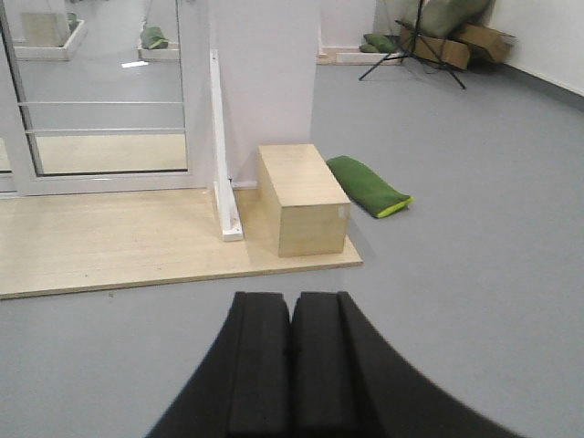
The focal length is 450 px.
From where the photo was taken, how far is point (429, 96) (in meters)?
3.452

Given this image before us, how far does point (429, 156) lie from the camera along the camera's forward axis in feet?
8.063

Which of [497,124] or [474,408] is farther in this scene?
[497,124]

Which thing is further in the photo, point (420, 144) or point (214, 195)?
point (420, 144)

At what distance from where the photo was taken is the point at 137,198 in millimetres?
1822

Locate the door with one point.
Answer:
(105, 82)

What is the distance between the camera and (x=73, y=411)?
3.408ft

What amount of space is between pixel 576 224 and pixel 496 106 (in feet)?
5.337

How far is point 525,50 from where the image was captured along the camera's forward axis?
153.07 inches

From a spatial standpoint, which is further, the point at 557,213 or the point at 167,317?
the point at 557,213

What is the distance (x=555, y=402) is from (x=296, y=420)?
1.340 metres

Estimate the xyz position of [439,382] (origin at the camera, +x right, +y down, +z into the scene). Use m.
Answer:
(0.387, 0.466, 1.161)

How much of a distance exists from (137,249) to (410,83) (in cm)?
292.4

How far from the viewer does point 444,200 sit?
2041 millimetres

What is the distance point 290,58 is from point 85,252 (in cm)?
102.3

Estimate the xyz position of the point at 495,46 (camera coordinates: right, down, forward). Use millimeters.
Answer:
(1800, -1341, 3938)

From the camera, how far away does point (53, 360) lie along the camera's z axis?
1.151 m

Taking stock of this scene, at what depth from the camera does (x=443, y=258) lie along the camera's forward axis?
1.650m
